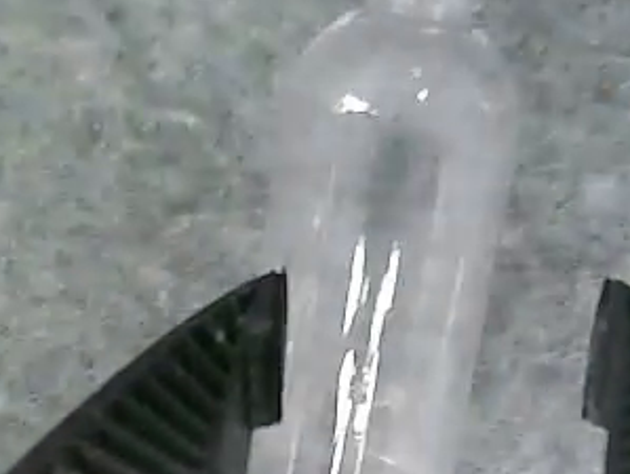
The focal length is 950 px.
How far would I have to move to get from pixel (384, 190) to pixel (144, 148) in a straight line? Use centimetres. A rough figure will do. Answer: 5 centimeters.
Which is nearest the camera out of pixel (369, 95) and pixel (628, 447)? Answer: Pixel (628, 447).
Find the depth of pixel (144, 148). Use centimetres. A rough figure will do. Answer: 18 centimeters.
is pixel (456, 220) closer than 10 centimeters to the camera Answer: Nope.
For this image, is pixel (156, 106) less than 9 centimeters away from the camera? Answer: Nope.
Please determine how far apart pixel (156, 106) and pixel (152, 314) are. Use centimetres. A rough figure will do. Answer: 4 centimeters.
